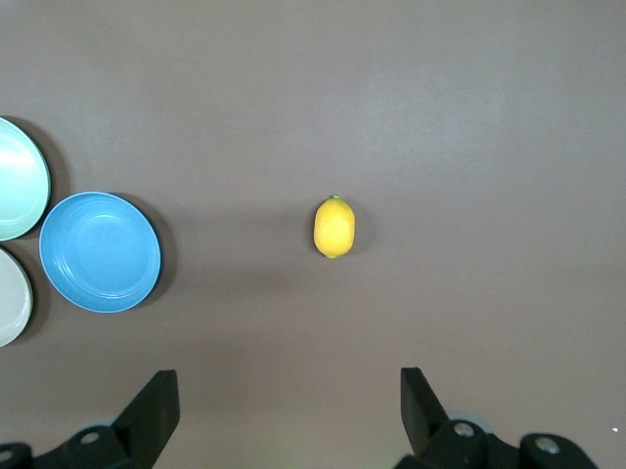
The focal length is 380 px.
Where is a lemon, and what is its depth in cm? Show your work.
Pixel: (334, 232)
Edge pixels: (334, 195), (334, 257)
Apparent size = 257 - 195 = 62 px
True size ~ 8.9 cm
Distance from the camera = focal length * true size / apparent size = 380 * 8.9 / 62 = 54.5 cm
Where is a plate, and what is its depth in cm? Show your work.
Pixel: (99, 243)
Edge pixels: (100, 192), (100, 312)
Apparent size = 312 - 192 = 120 px
True size ~ 19.4 cm
Distance from the camera = focal length * true size / apparent size = 380 * 19.4 / 120 = 61.4 cm
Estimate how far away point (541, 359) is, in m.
0.610
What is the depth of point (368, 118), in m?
0.558
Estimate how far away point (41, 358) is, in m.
0.663
